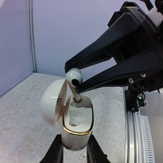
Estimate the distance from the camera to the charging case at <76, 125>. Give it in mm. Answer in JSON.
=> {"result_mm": 75}
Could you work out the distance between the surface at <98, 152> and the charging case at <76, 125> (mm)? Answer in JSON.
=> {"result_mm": 25}
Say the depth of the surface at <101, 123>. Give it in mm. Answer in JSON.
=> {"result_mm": 490}
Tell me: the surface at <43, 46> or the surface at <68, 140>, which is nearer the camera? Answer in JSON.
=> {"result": "surface at <68, 140>"}
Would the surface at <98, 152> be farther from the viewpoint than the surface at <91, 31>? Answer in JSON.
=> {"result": false}
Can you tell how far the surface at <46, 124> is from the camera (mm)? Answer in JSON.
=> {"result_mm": 463}
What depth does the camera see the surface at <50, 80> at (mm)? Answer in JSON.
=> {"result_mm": 800}
